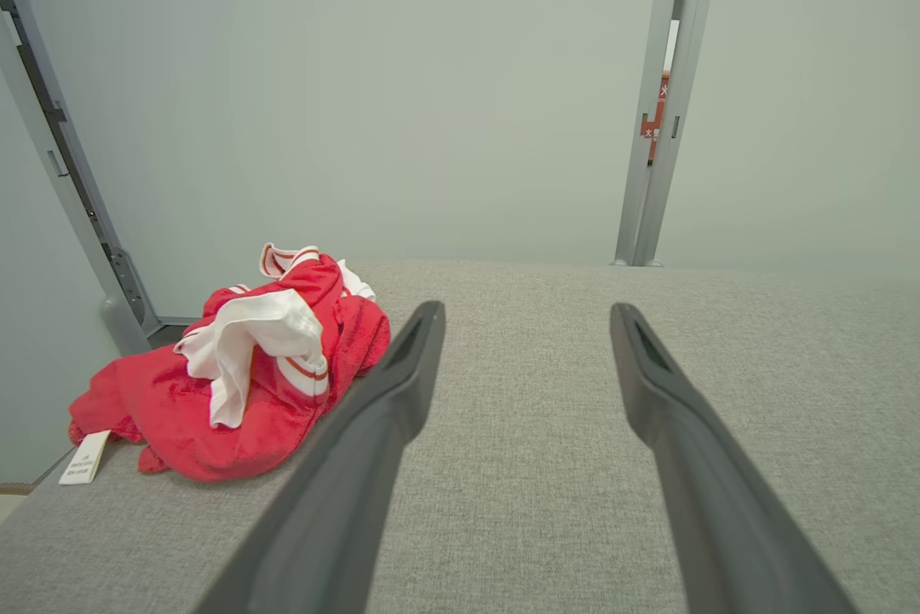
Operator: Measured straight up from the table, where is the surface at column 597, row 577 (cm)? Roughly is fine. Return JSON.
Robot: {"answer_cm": 0}
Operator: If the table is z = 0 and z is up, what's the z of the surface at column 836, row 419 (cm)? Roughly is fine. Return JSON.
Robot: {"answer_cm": 0}
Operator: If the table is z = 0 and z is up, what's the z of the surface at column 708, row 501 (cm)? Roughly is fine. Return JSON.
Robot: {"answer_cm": 15}
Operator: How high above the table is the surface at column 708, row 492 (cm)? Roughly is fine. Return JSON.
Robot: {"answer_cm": 15}
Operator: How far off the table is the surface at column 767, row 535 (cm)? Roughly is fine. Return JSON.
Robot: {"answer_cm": 15}
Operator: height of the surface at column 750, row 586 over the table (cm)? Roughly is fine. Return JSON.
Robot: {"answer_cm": 15}
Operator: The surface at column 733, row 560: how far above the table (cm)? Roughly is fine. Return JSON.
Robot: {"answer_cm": 15}
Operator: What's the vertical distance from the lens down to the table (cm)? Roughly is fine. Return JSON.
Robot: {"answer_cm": 21}
